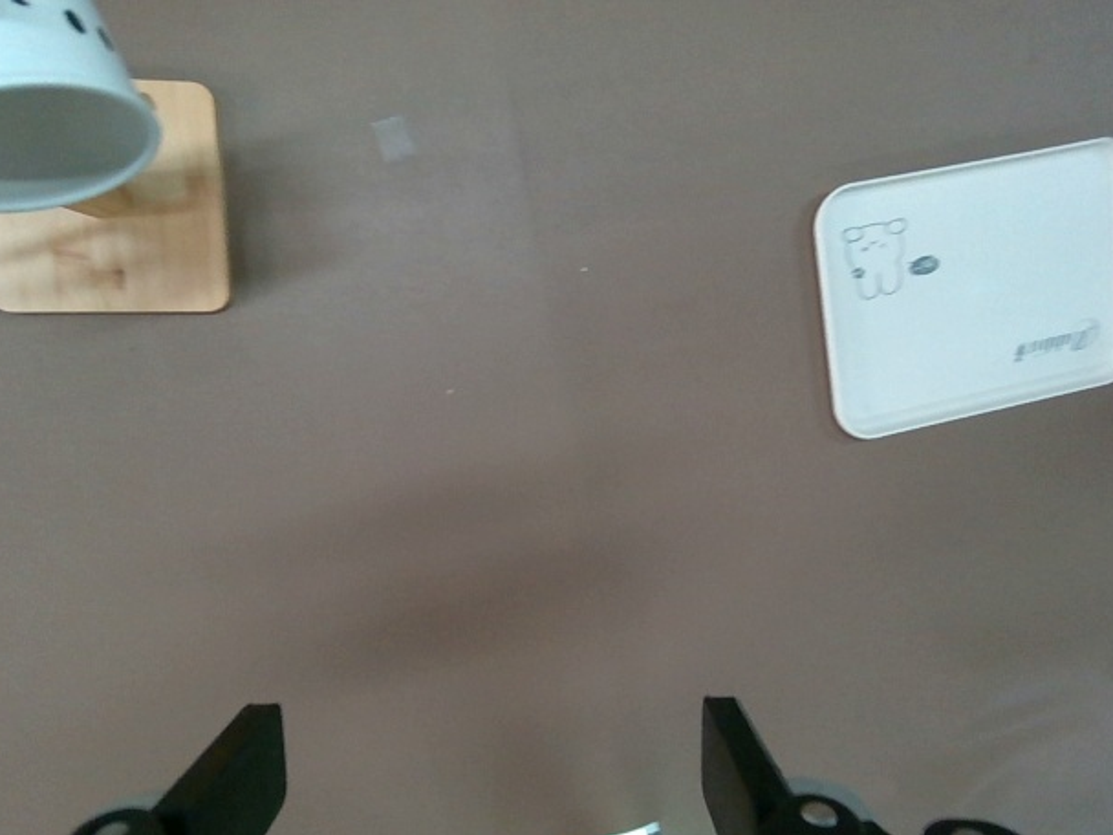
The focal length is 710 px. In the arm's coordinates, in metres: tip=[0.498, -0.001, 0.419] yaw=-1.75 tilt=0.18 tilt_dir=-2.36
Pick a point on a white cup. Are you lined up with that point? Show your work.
White cup: at (54, 83)
Where the gripper would land: (454, 429)
Offset right in the image ≈ -0.143 m
Offset up in the image ≈ 0.175 m
Image right, in the arm's axes = (cos(yaw), sin(yaw)) = (cos(-1.75), sin(-1.75)) = (-0.178, -0.984)
Image up, in the arm's axes = (-sin(yaw), cos(yaw)) = (0.984, -0.178)
Move = offset right × image right + offset up × image up = -0.143 × (-0.178, -0.984) + 0.175 × (0.984, -0.178) = (0.198, 0.110) m
New position = tip + move = (0.498, -0.001) + (0.198, 0.110) = (0.696, 0.109) m
Length of the move = √(0.198² + 0.110²) = 0.227 m
Lined up (within 0.02 m)? 0.227 ≥ 0.02, so no
